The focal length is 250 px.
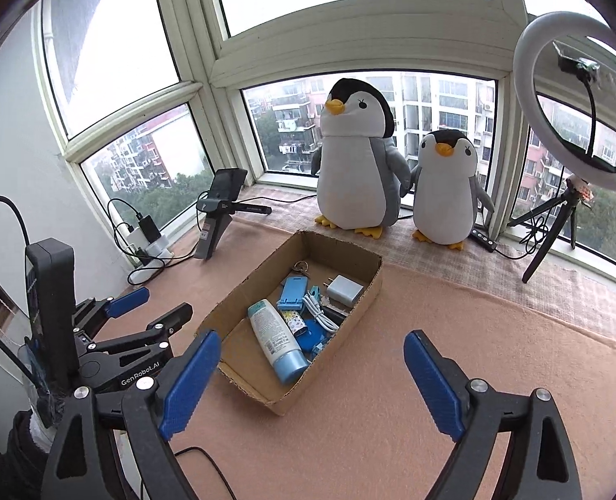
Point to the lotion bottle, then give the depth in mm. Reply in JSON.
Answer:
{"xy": [275, 340], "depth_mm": 321}

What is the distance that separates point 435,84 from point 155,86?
0.673 meters

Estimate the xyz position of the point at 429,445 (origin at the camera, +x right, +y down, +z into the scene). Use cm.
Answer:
(14.2, 22.7, 20.4)

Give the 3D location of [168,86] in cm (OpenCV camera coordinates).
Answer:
(-38.6, -46.0, 51.7)

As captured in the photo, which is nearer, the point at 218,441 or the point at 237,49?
the point at 218,441

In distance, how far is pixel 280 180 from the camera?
72.9 cm

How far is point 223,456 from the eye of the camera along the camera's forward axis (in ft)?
0.770

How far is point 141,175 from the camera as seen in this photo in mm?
558

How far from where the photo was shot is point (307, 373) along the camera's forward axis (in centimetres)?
26.4

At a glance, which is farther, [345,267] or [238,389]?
[345,267]

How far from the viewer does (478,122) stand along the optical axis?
0.348 meters

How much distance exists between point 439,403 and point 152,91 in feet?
2.596

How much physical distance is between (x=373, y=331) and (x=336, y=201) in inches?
10.28

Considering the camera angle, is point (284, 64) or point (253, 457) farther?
point (284, 64)

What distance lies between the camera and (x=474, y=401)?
5.8 centimetres

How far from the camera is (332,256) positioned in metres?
0.432

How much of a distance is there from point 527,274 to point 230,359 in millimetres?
522

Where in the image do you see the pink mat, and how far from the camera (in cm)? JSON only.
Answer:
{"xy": [385, 401], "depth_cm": 26.3}

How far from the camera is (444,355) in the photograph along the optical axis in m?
0.286
